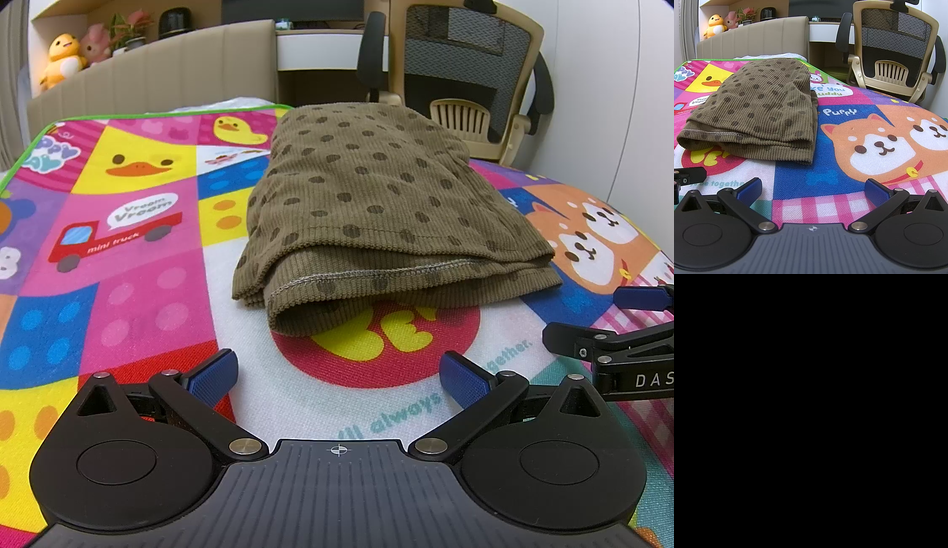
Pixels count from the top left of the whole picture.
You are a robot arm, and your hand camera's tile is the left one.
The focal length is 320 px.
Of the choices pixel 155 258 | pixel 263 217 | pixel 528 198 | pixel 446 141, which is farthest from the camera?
pixel 528 198

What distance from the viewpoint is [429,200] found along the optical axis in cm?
19.6

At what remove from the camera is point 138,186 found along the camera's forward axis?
349 millimetres

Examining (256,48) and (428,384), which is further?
(256,48)

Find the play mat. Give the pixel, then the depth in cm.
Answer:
(126,270), 20.9 cm

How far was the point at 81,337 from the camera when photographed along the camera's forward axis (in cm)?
15.4

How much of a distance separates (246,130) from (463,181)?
0.541m

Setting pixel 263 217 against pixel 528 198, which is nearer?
pixel 263 217

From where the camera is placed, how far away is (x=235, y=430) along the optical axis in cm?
6.6

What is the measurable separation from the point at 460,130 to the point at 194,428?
976mm

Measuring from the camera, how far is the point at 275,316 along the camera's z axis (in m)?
0.145

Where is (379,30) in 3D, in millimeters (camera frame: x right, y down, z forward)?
(103, -662, 654)

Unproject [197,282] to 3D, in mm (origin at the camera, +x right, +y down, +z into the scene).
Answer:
(-98, 4, 199)

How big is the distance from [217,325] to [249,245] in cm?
5.6

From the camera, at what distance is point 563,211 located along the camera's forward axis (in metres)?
0.316

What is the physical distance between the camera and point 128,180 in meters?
0.359

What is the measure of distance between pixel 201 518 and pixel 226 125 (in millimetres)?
694

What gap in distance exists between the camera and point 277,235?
0.171m
